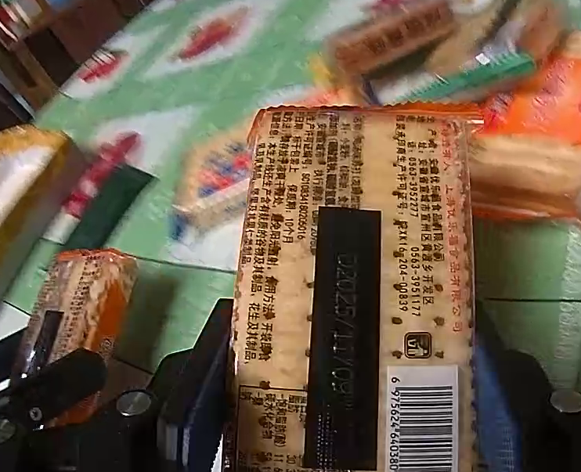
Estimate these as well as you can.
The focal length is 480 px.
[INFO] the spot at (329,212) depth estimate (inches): 4.4
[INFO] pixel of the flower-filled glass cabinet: flower-filled glass cabinet not visible
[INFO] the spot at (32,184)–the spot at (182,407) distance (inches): 12.5
